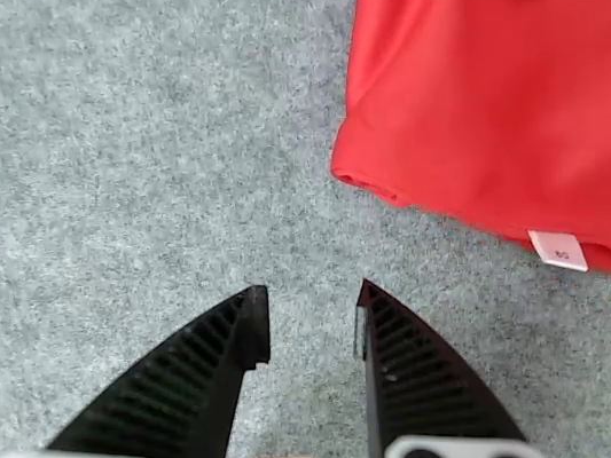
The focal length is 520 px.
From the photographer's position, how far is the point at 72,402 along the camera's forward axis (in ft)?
0.765

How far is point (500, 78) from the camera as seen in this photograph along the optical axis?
190mm

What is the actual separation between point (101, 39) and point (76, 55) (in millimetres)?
12

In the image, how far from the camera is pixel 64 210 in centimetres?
21.0

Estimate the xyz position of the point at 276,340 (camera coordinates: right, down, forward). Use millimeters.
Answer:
(-13, 49, 228)

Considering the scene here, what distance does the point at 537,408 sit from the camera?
0.790 ft

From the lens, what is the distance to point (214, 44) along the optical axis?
0.197 metres

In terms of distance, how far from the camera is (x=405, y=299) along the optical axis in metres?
0.226

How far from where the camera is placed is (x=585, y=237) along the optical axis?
0.678 feet

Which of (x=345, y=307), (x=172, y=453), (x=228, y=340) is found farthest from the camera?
(x=345, y=307)

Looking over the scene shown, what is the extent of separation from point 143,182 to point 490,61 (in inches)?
5.47

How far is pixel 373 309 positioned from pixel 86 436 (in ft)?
0.215

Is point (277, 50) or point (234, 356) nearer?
point (234, 356)

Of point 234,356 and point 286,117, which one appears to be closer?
point 234,356

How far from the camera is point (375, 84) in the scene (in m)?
0.186

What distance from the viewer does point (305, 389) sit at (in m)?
0.234

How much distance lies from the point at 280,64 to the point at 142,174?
7.0cm

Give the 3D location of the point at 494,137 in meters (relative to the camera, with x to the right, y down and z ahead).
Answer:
(0.069, -0.033, 0.192)

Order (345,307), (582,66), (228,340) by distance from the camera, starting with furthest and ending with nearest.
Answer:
(345,307) > (582,66) > (228,340)

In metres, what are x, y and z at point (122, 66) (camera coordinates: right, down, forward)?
(-0.070, -0.062, 0.197)

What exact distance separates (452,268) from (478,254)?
0.012 m

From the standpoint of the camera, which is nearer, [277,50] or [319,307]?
[277,50]

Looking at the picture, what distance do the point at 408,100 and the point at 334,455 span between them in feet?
0.531
